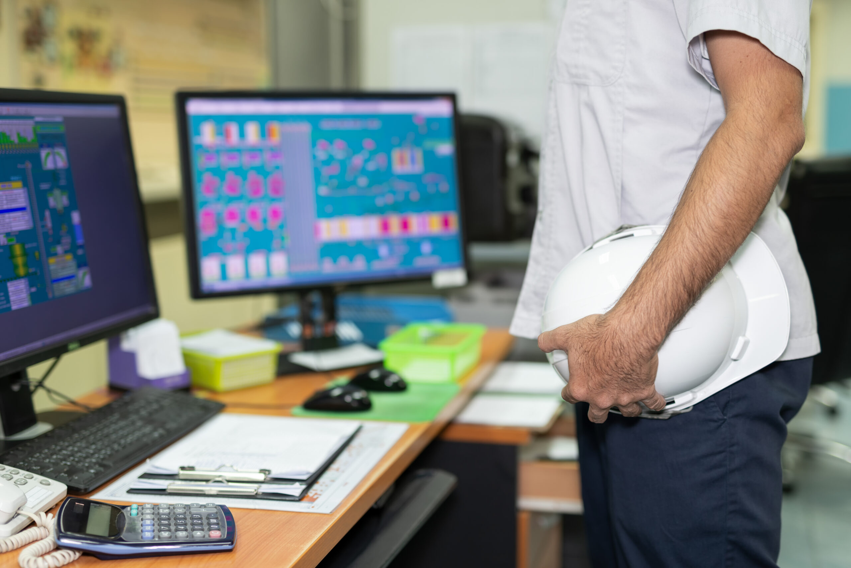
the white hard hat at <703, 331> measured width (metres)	0.213
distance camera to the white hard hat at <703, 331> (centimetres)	127.3
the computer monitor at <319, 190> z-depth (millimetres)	1908
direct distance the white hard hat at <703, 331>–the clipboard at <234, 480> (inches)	22.2
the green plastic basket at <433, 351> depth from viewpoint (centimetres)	179.0
